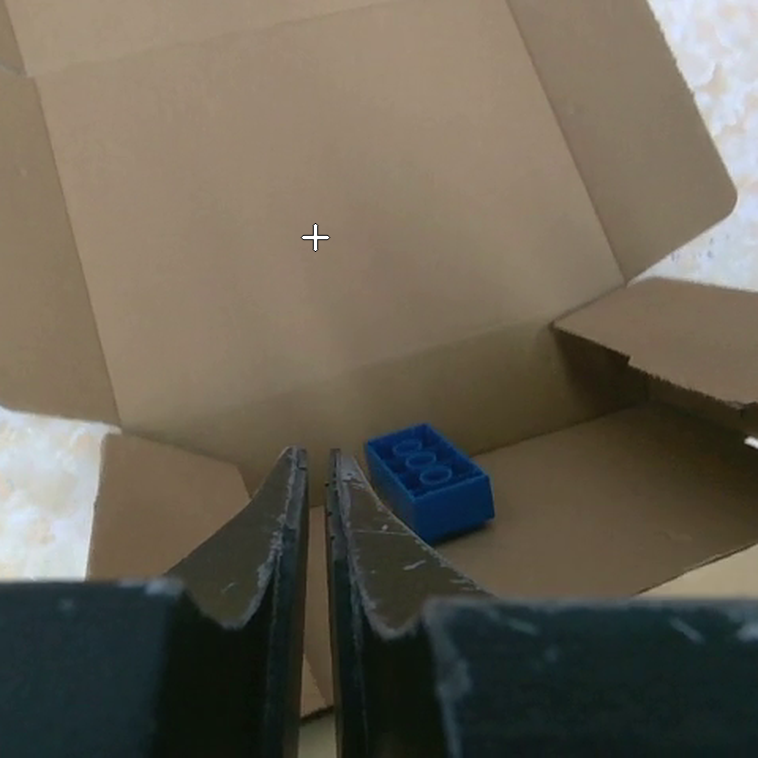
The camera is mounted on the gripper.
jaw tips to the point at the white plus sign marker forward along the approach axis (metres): 0.188
